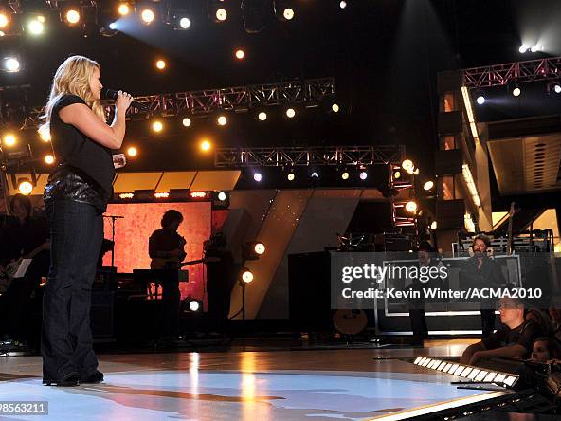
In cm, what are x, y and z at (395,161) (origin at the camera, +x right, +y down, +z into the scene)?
(223, -95, 1496)

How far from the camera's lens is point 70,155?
9.38 feet

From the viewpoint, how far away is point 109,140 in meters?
2.85

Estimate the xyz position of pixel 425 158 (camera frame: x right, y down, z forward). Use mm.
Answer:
(2794, -999, 14913)

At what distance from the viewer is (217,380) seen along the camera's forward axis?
328 centimetres

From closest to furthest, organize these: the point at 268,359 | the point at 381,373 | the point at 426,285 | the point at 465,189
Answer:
the point at 381,373, the point at 268,359, the point at 426,285, the point at 465,189

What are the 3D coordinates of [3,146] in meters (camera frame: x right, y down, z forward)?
(-4.50, -1.04, 12.51)

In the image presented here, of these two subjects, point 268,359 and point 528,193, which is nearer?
point 268,359

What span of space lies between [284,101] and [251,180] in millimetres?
1941

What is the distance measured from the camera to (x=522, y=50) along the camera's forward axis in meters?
15.8

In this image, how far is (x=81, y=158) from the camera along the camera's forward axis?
9.38 ft

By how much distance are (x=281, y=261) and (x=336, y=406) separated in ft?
35.9

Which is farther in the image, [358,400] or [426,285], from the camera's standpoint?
[426,285]

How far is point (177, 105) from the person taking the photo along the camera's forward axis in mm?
14245

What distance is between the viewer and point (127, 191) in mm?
16133

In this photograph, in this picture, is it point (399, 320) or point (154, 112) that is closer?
point (399, 320)

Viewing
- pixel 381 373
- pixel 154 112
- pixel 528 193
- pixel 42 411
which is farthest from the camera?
pixel 528 193

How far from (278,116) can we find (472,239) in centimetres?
572

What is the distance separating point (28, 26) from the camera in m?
10.00

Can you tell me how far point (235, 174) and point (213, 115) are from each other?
7.00 feet

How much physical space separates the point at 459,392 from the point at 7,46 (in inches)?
357

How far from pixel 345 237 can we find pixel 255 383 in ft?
20.4

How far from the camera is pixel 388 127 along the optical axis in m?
15.4
